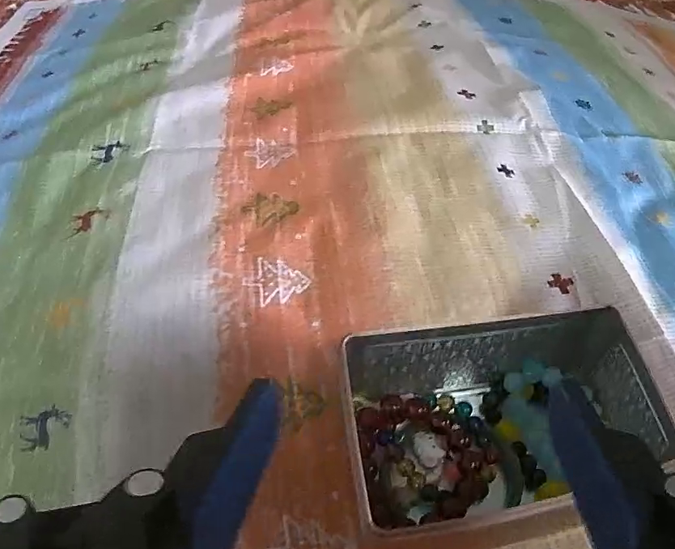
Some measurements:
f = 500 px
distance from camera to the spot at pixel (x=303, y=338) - 29.1 cm
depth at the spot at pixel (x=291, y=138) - 41.1 cm
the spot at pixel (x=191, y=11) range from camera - 57.1 cm
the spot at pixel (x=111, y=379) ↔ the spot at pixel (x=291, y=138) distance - 24.7 cm
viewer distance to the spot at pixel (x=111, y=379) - 25.9 cm
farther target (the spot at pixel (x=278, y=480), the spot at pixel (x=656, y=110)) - the spot at pixel (x=656, y=110)
